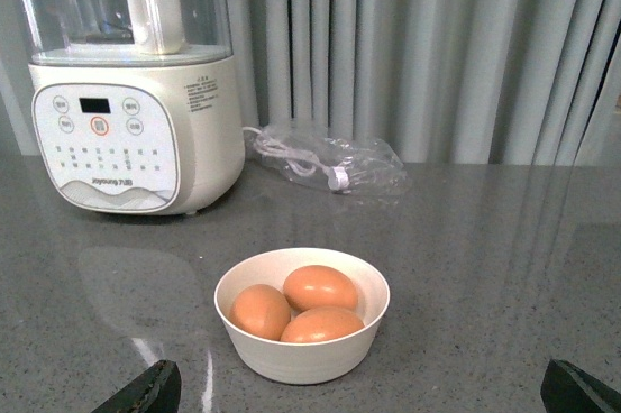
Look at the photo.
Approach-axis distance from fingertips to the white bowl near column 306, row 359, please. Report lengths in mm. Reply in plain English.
132 millimeters forward.
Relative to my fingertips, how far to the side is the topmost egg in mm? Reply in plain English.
Roughly 7 millimeters left.
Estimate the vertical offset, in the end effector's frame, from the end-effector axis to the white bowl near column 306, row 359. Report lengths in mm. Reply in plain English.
Move the gripper 111 millimeters down.
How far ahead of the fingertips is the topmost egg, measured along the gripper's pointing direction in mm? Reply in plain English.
Approximately 201 millimeters.
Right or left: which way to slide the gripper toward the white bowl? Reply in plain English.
Confirmed: left.
